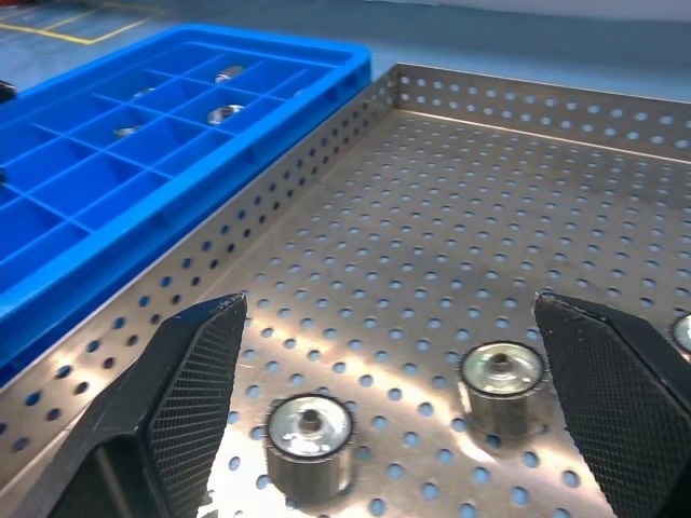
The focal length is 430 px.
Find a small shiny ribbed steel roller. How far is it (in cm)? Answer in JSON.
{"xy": [310, 426], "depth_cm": 21.1}
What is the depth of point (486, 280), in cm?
27.3
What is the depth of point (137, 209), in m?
0.264
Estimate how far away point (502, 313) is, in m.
0.253
